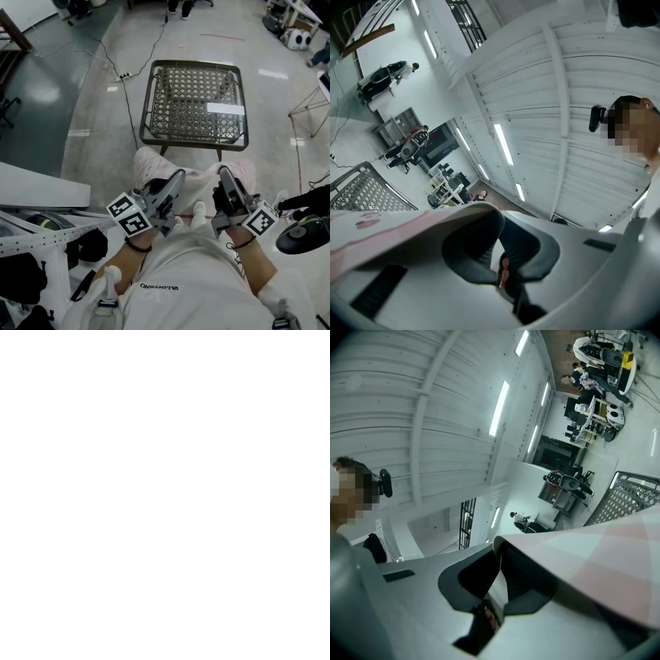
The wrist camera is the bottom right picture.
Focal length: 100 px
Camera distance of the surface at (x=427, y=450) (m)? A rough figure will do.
Estimated at 1.3 metres.

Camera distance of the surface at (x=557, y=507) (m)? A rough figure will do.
Estimated at 2.7 metres.

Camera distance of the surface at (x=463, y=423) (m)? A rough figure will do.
Estimated at 1.6 metres.

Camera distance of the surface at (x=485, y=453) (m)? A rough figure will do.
Estimated at 2.5 metres.

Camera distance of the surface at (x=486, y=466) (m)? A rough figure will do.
Estimated at 2.7 metres.

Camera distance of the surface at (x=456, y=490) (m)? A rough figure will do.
Estimated at 2.2 metres.

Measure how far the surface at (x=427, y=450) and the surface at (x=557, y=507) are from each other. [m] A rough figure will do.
Around 3.6 metres, point to point.

